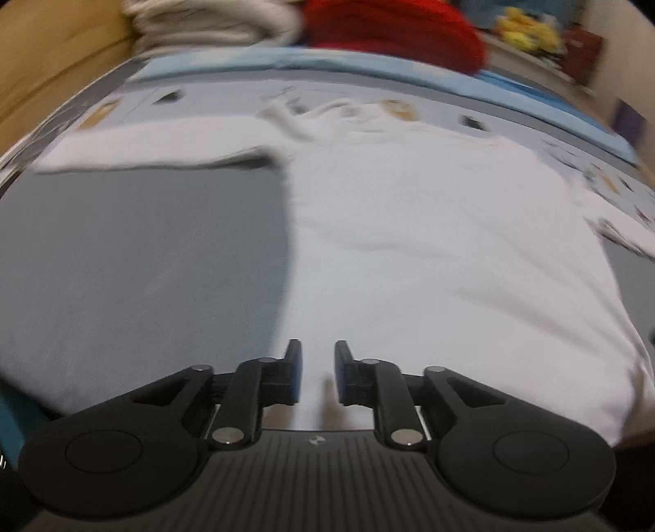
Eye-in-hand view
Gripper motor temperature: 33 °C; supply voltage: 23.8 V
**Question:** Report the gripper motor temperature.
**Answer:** 33 °C

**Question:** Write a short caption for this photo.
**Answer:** Gripper facing a spread-out white shirt

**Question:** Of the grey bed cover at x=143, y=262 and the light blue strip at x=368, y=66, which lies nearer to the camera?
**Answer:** the grey bed cover

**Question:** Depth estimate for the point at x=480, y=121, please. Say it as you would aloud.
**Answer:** five hundred twenty millimetres

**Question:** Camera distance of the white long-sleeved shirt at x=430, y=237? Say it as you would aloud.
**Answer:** two hundred ninety millimetres

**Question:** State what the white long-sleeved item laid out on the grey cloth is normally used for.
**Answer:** Wearing on the upper body

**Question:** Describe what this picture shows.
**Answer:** A black two-fingered gripper is in front of a white long-sleeved shirt spread out on a grey cloth surface, with folded beige and red fabrics behind it.

